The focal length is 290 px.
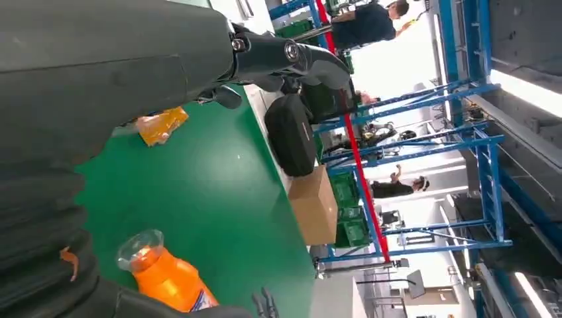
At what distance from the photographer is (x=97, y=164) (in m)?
0.36

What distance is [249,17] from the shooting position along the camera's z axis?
104.5 cm

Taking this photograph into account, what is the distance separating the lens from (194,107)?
60.6 centimetres
